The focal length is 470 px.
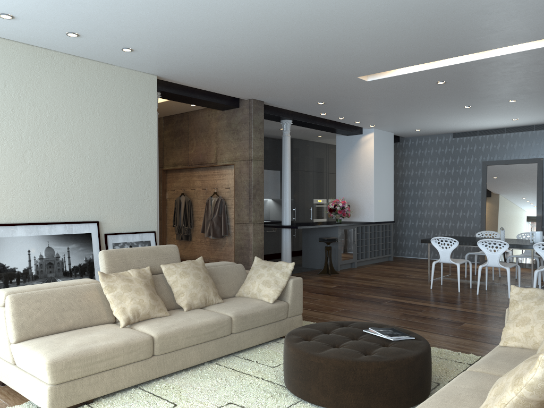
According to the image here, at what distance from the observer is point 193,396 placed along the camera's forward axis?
3223 mm

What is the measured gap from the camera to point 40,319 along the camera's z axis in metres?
3.38

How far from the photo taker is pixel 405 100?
24.9ft

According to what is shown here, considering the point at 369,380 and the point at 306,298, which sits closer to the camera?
the point at 369,380

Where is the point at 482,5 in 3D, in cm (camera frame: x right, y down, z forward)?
(176, -166, 393)

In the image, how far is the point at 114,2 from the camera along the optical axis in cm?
388

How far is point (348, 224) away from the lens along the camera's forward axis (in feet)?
31.4

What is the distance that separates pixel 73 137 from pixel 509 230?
885 centimetres

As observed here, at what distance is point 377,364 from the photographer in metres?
2.93

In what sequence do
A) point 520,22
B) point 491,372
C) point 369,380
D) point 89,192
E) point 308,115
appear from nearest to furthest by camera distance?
point 491,372
point 369,380
point 520,22
point 89,192
point 308,115

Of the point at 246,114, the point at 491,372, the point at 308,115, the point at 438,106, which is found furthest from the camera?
the point at 308,115

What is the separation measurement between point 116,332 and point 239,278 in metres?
1.68

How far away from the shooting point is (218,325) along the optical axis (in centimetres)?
392

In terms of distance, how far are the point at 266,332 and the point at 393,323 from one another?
167cm

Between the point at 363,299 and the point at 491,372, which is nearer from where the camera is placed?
the point at 491,372

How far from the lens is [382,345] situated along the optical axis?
3.31 m

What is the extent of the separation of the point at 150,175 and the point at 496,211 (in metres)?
7.75

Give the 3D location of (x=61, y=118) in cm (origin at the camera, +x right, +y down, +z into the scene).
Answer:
(-231, -94, 516)

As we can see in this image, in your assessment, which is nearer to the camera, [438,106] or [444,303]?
[444,303]

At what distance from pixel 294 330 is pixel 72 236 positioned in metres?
2.92

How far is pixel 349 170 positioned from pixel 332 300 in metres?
4.85

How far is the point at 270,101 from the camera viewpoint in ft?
25.0

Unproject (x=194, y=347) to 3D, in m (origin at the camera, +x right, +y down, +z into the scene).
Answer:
(-0.61, 1.14, 3.74)
